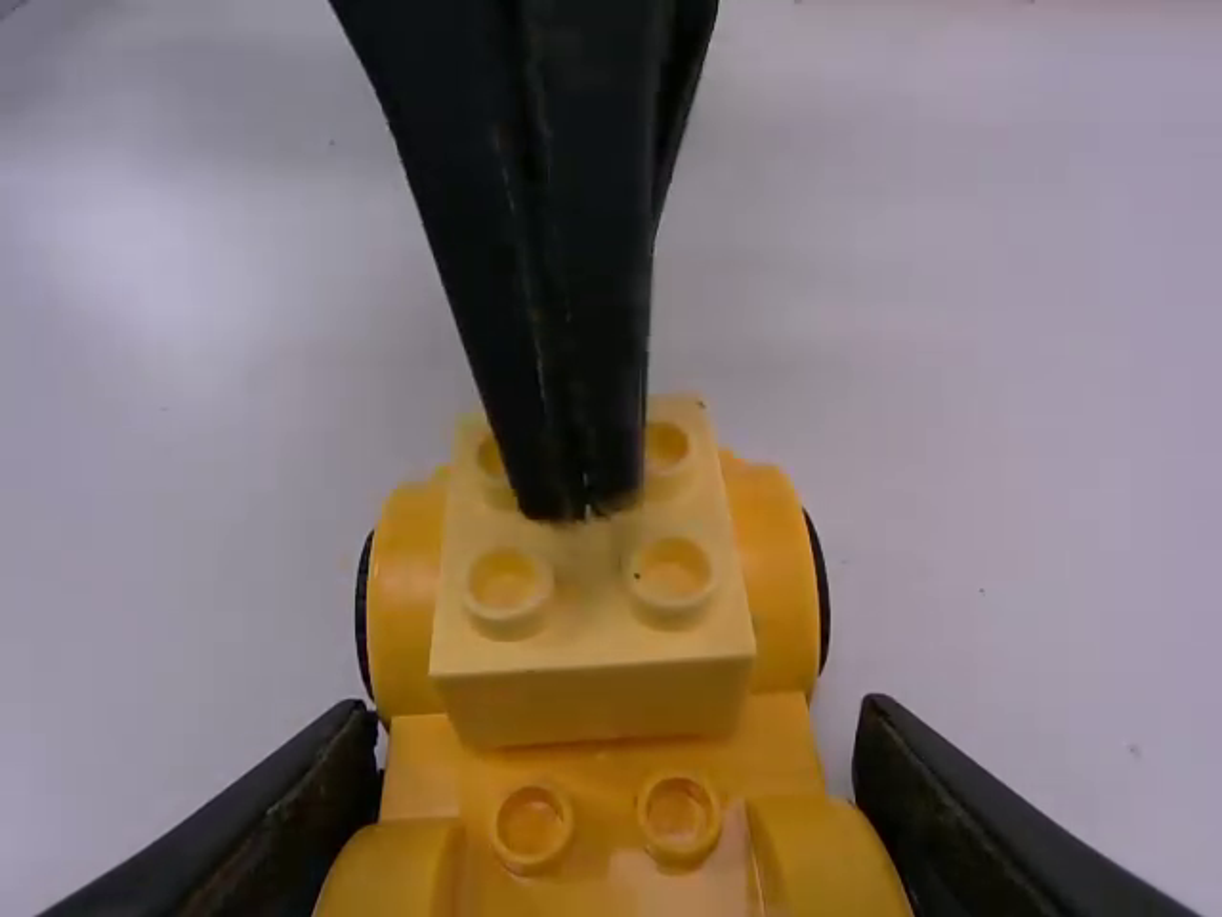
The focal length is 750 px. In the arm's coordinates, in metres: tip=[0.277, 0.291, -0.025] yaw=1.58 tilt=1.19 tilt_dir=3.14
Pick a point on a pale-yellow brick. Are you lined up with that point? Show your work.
Pale-yellow brick: pixel (602, 703)
Spot straight below the gripper: (618, 742)
Gap right in the picture ≈ -0.002 m
Gap up in the picture ≈ -0.004 m
Picture right, in the arm's axes = (cos(yaw), sin(yaw)) = (cos(1.58), sin(1.58)) = (-0.009, 1.000)
Picture up, in the arm's axes = (-sin(yaw), cos(yaw)) = (-1.000, -0.009)
Move = gap right * picture right + gap up * picture up = -0.002 * (-0.009, 1.000) + (-0.004) * (-1.000, -0.009) = (0.004, -0.002) m
Target = tip + move = (0.277, 0.291) + (0.004, -0.002) = (0.281, 0.289) m
Distance to move = sqrt(0.004^2 + (-0.002)^2) = 0.004 m
Lined up (within 0.02 m)? 0.004 < 0.02, so yes
